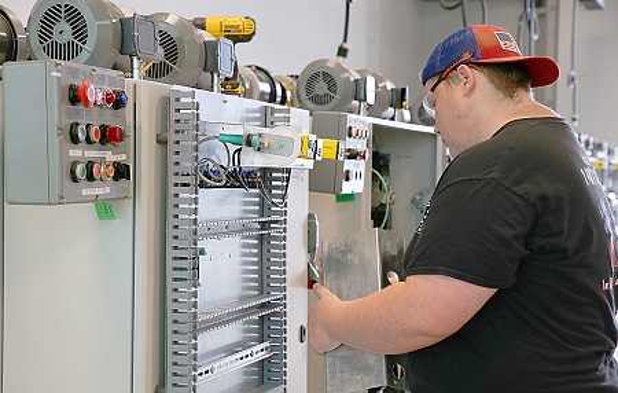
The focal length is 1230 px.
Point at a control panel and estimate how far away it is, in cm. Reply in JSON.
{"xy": [339, 153], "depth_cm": 313.8}
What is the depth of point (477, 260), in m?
2.223
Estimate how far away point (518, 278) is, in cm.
231.0
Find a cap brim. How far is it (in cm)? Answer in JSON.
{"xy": [533, 68], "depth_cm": 245.0}
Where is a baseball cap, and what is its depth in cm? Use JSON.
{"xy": [488, 54], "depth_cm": 240.2}
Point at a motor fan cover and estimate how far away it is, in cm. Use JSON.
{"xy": [179, 51], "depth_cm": 262.0}
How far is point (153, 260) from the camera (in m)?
2.344
